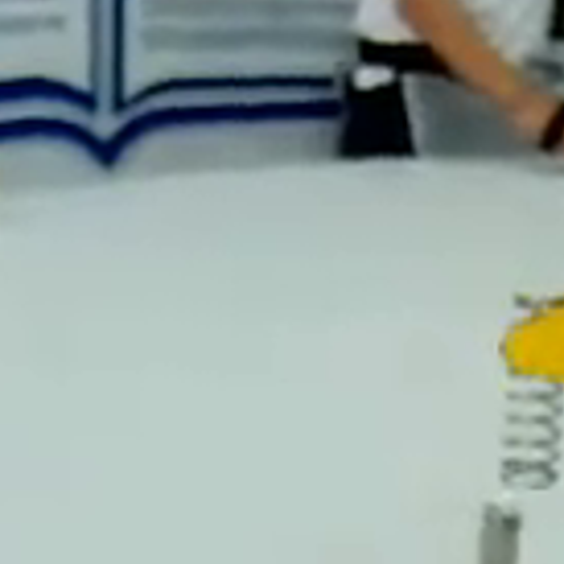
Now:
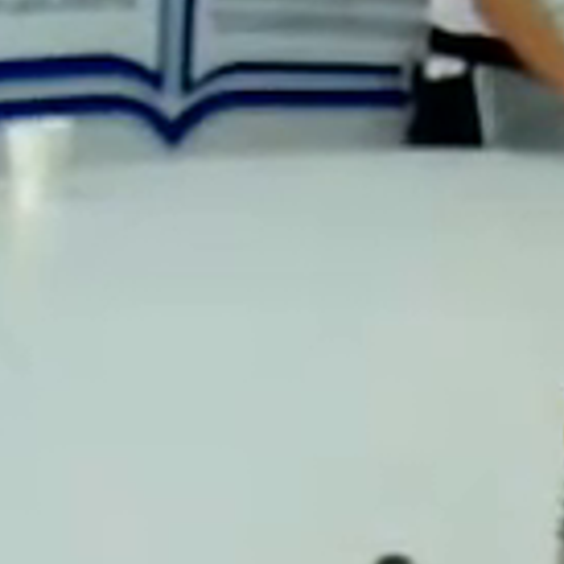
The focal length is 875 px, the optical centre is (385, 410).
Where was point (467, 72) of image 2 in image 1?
[396, 80]
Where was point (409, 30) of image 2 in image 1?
[339, 41]
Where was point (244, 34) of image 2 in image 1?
[174, 52]
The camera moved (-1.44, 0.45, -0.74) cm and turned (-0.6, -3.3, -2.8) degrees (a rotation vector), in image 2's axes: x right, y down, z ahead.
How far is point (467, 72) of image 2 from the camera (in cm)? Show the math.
In image 1: (396, 80)
Lens distortion: too large to triangulate
Depth by eye: about 145.9 cm
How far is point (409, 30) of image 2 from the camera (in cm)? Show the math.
In image 1: (339, 41)
Lens distortion: too large to triangulate
Depth by eye: about 256.5 cm
